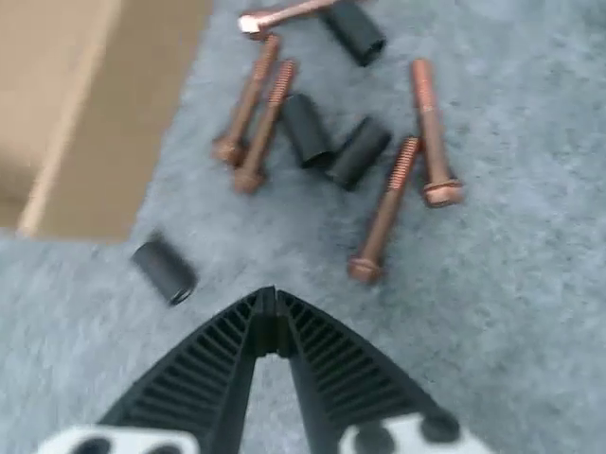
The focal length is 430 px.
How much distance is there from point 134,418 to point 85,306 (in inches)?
7.87

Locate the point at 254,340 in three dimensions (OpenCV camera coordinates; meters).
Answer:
(-0.013, 0.030, 0.116)

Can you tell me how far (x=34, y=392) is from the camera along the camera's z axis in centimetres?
25.6

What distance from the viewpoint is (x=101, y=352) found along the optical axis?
0.248 m

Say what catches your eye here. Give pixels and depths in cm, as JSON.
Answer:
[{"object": "cardboard box", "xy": [76, 124], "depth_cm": 18.3}]

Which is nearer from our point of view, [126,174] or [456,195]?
[456,195]

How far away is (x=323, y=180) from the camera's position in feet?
0.739

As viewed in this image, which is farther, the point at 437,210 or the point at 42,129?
the point at 42,129

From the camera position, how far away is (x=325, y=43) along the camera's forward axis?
23.4 centimetres

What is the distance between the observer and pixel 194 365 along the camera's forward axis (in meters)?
0.096

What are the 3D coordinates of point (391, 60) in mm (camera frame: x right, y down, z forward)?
(47, -88, 224)

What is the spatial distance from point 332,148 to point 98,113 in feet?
0.365

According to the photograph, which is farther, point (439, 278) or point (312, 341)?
point (439, 278)

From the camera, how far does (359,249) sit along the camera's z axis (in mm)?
208

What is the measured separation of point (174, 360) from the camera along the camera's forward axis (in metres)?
0.097

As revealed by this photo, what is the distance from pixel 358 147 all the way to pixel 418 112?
3.5cm

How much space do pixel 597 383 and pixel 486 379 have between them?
0.151ft

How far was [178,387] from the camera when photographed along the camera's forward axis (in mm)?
89
